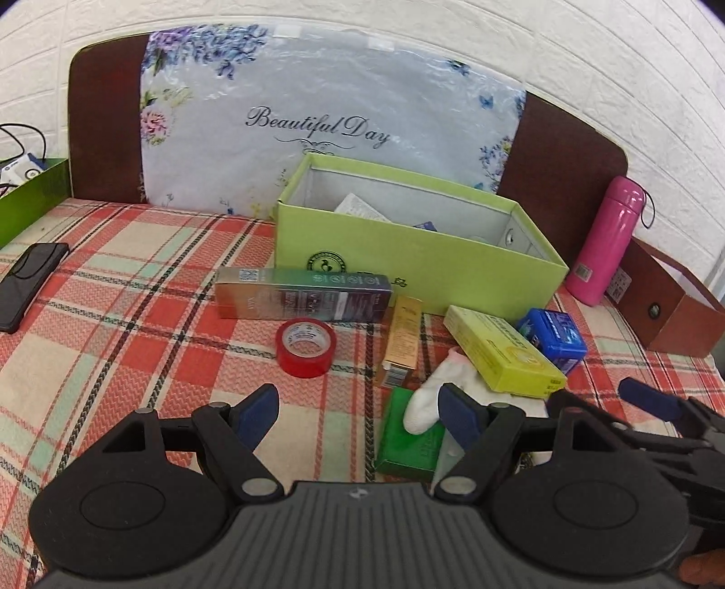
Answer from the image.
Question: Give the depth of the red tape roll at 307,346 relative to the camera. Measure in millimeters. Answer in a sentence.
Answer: The distance between the lens and the red tape roll at 307,346 is 247 mm.

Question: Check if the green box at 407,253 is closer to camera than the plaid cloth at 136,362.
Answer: no

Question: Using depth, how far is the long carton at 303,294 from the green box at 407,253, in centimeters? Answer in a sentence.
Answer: The vector from the long carton at 303,294 to the green box at 407,253 has a length of 9.4 cm.

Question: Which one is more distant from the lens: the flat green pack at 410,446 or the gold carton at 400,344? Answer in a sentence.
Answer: From the camera's viewpoint, the farther of the flat green pack at 410,446 and the gold carton at 400,344 is the gold carton.

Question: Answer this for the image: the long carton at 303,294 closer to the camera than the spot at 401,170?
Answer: yes

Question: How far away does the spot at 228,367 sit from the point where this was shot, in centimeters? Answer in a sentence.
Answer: From where the picture was taken, the spot at 228,367 is about 23.8 cm away.

